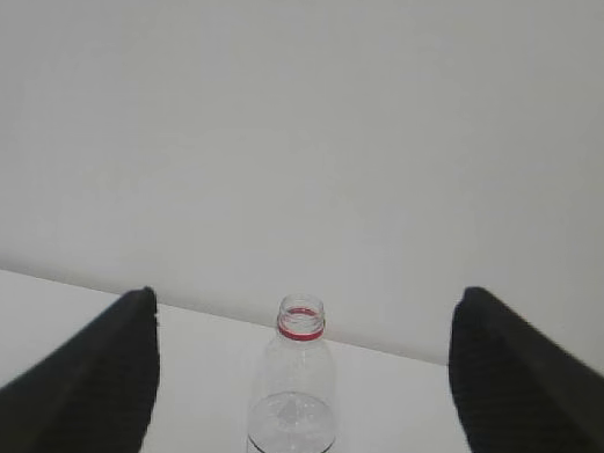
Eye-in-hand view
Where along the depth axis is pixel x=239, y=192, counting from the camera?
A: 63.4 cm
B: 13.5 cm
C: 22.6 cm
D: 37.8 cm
A
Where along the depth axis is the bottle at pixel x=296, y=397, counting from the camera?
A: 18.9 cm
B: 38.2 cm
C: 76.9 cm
B
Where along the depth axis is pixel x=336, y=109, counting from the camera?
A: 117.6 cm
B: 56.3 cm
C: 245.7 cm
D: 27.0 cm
B
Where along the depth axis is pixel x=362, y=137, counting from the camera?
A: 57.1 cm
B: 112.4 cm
A
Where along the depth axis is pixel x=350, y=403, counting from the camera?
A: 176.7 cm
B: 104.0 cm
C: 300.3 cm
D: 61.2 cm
D
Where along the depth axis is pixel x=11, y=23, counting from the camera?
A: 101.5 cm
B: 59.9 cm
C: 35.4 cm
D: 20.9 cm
B
